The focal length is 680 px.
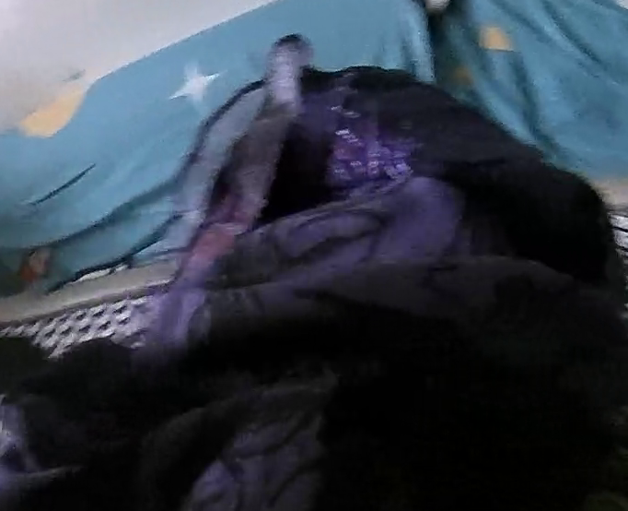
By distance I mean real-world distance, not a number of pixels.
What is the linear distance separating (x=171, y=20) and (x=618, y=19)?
0.386m

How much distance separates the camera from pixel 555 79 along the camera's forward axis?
407 mm

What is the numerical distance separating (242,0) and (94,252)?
268 mm

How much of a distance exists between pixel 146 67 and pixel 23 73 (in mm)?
211

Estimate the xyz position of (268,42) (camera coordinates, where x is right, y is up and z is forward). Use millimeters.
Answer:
(-28, 159, 498)

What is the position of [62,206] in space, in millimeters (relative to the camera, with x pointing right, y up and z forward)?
(-234, 53, 626)

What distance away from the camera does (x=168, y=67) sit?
0.549 metres

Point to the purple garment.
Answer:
(360, 340)

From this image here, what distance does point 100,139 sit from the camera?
588 mm

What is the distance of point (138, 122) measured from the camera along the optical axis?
1.851 ft

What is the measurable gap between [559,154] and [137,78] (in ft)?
1.133

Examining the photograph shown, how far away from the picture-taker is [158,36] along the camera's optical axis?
61.6 cm

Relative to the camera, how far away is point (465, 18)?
16.65 inches

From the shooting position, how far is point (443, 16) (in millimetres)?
427

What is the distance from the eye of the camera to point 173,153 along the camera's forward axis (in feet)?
1.811
